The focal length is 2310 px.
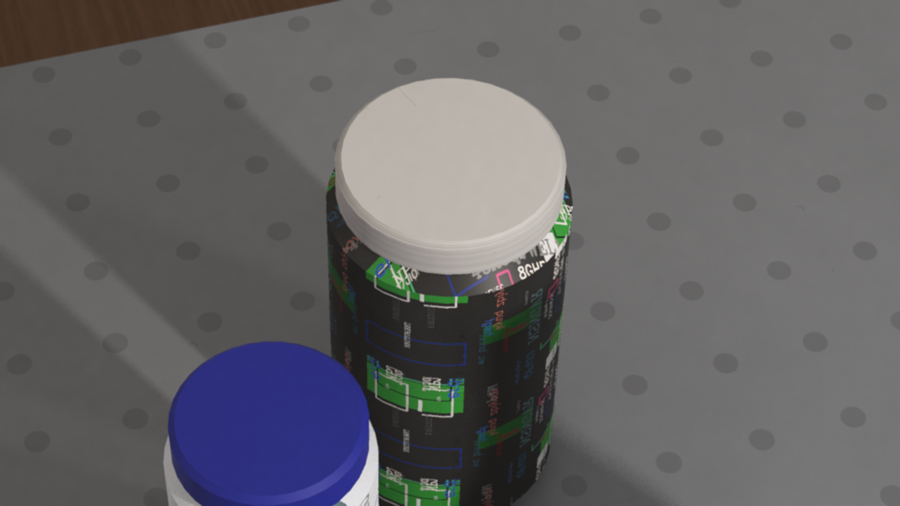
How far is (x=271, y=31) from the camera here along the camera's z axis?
3.109 feet

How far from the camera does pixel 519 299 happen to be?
705 millimetres

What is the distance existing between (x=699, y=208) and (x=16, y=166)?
0.872ft

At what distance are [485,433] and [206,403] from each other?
111 millimetres

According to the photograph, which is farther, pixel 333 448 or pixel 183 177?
pixel 183 177

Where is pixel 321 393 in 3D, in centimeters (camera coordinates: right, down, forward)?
(-3.8, 4.2, 68.5)

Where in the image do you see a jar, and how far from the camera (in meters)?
(451, 286), 0.693 meters

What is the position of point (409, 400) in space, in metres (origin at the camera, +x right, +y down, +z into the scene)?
(-0.013, 0.047, 0.738)

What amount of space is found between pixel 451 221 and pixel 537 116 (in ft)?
0.17

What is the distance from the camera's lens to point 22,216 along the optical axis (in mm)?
882

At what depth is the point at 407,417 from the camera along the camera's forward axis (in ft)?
2.44

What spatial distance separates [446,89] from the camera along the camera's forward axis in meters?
0.72

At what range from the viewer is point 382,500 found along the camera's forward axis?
0.79 metres

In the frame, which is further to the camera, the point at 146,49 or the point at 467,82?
the point at 146,49

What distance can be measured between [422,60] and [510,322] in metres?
0.25

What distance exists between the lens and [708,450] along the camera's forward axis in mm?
819

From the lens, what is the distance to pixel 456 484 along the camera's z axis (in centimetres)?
77.2

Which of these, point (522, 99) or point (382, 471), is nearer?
point (522, 99)
